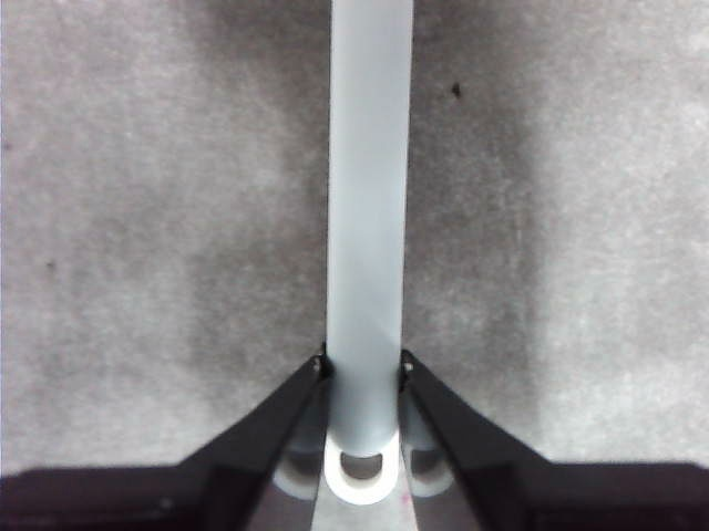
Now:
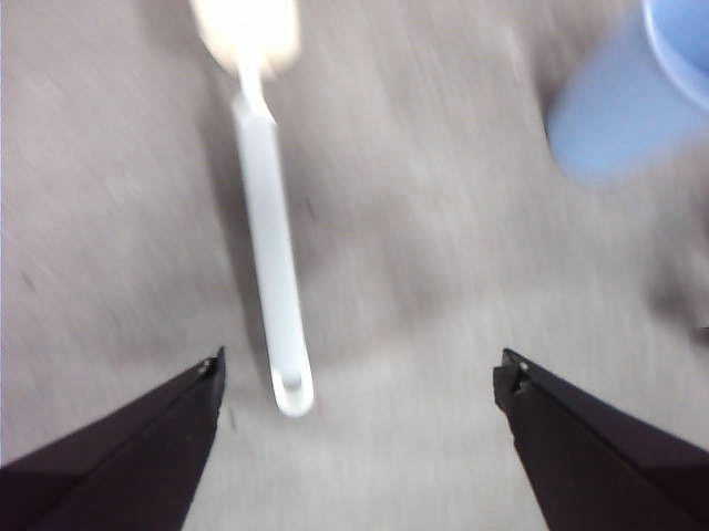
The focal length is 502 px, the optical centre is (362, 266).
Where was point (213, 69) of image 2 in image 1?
out of view
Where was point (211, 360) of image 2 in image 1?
on the gripper
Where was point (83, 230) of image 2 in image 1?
[15, 78]
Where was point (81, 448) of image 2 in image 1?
on the gripper
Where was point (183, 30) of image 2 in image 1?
out of view
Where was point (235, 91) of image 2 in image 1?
out of view
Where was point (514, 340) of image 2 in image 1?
out of view
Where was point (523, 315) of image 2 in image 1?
out of view
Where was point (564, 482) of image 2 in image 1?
on the gripper
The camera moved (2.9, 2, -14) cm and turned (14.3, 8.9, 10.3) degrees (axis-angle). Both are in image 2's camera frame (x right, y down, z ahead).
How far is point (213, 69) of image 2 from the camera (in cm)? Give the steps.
In image 1: out of view, so can't triangulate
Estimated depth ≈ 30.3 cm
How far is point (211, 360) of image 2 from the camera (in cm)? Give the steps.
In image 1: it moves with the camera, so can't triangulate
Estimated depth ≈ 12.7 cm
